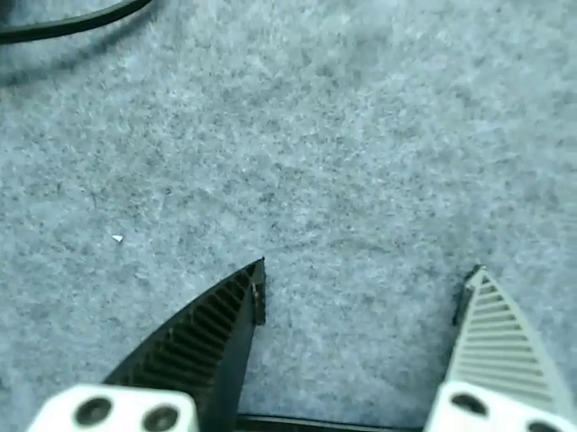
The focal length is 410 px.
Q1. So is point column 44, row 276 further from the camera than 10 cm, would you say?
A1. Yes

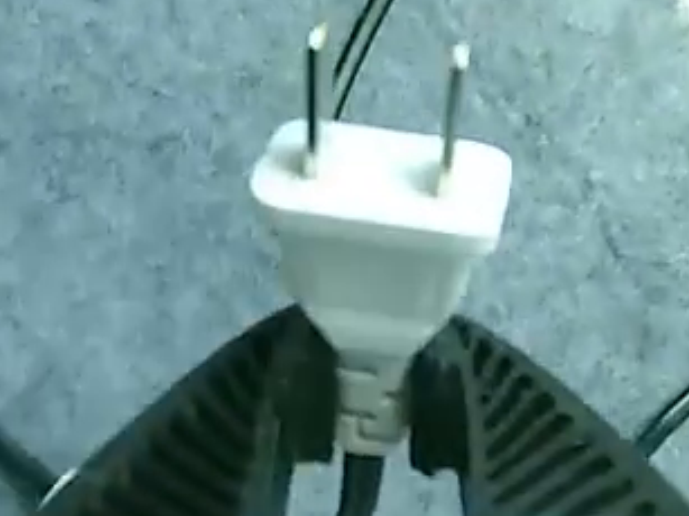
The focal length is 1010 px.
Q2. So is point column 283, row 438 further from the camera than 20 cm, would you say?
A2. No

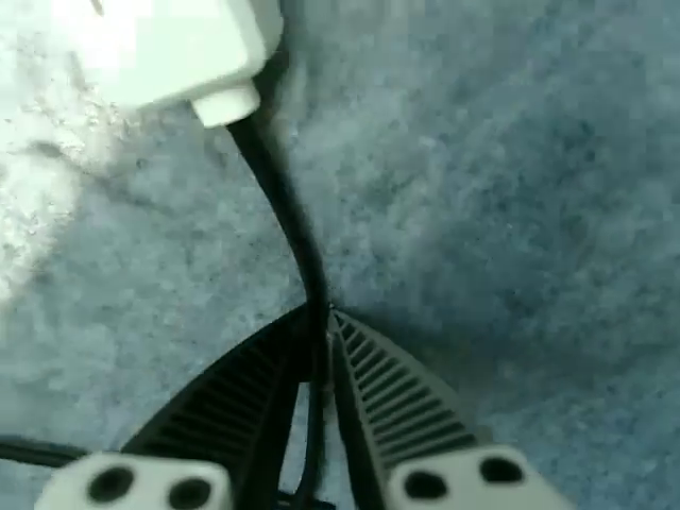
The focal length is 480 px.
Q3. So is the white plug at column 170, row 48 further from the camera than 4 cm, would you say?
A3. Yes

